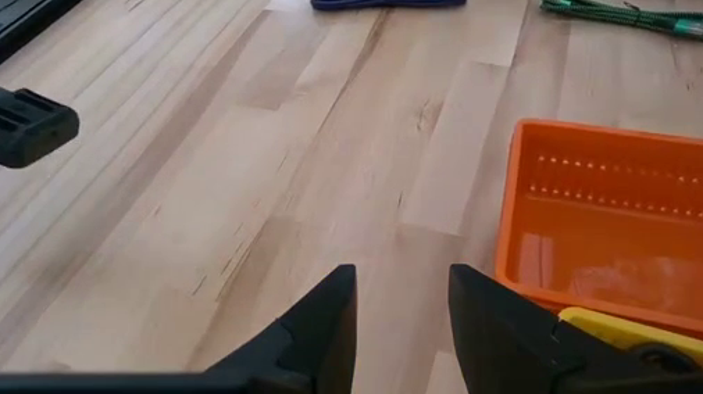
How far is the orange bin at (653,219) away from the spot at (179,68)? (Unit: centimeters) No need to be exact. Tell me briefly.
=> I get 43 cm.
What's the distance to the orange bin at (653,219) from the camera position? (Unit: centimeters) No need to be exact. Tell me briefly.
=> The depth is 28 cm.
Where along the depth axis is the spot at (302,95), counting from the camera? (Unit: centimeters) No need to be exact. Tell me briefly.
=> I'd say 41 cm.
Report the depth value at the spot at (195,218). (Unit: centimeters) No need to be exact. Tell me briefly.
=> Maybe 34 cm.
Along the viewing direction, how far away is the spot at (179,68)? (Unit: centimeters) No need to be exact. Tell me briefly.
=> Maybe 46 cm.
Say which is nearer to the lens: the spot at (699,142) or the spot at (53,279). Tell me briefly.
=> The spot at (699,142) is the nearer one.
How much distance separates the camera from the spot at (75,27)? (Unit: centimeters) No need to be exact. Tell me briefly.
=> 54 cm from the camera.
